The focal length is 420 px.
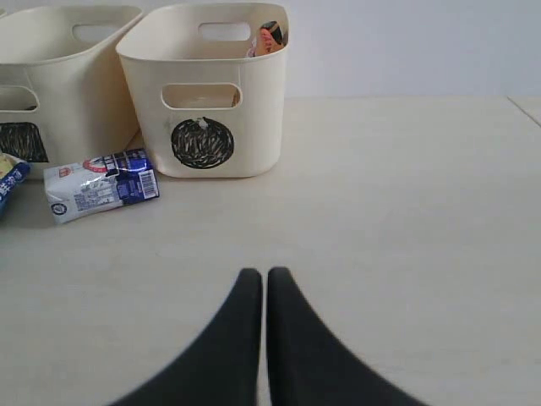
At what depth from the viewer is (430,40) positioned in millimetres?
623

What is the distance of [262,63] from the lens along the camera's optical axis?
1.325ft

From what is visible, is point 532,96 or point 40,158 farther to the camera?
point 532,96

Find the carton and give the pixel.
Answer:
(101, 183)

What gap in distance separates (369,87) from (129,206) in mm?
422

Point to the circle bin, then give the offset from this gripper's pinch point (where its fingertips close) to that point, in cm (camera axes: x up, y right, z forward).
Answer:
(263,126), offset (9.5, -0.6, 33.2)

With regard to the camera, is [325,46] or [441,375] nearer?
[441,375]

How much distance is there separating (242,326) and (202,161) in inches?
15.71

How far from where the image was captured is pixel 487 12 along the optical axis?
59.6cm

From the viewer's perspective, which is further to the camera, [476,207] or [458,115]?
[458,115]

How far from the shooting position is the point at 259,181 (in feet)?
1.596

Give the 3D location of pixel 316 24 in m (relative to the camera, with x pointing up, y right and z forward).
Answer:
(0.235, 0.069, 0.612)

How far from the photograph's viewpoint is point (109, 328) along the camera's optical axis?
0.322 meters

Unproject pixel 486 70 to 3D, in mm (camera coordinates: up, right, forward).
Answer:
(176, 335, 649)

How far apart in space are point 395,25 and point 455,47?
10.0 centimetres

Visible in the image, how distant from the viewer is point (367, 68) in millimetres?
651

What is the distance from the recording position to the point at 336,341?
3.17 inches

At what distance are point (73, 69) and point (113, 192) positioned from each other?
0.416 ft

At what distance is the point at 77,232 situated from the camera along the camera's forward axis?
1.371 feet
